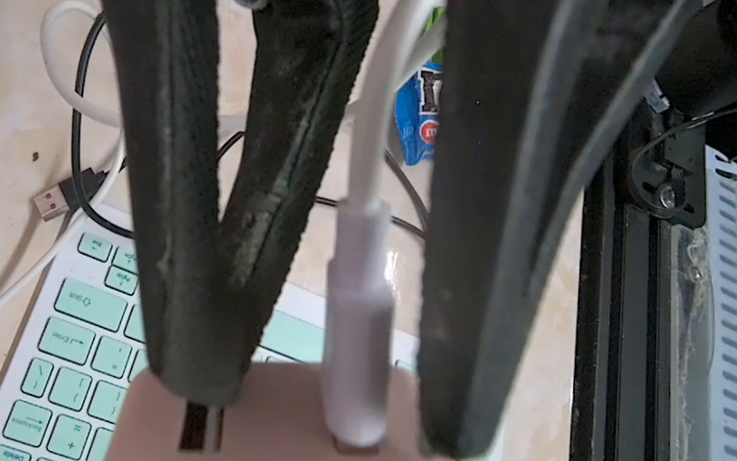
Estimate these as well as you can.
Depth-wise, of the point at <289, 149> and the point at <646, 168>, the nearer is the point at <289, 149>.
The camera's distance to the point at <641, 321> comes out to 42.3cm.
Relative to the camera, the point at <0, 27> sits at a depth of 26.8cm.
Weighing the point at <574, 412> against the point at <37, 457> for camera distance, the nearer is the point at <37, 457>.
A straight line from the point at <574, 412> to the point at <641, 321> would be 7.7cm long.
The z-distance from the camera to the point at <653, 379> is 41.6cm.
